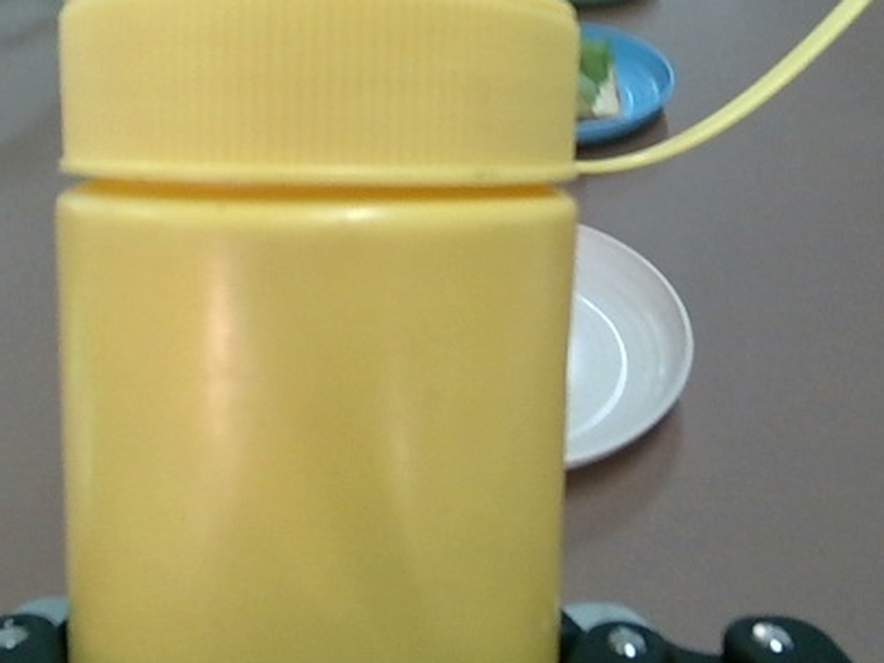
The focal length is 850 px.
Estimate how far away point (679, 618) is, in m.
0.33
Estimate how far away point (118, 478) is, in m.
0.08
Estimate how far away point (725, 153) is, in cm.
61.6
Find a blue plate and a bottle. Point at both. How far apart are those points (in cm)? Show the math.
Blue plate: pixel (642, 68), depth: about 69.7 cm
Bottle: pixel (317, 230), depth: about 7.5 cm
Gap in the image plane: about 25.2 cm
Depth gap = 69.7 - 7.5 = 62.2 cm
Total distance = sqrt(gap in the image plane^2 + depth gap^2) = sqrt(25.2^2 + 62.2^2) = 67.1 cm
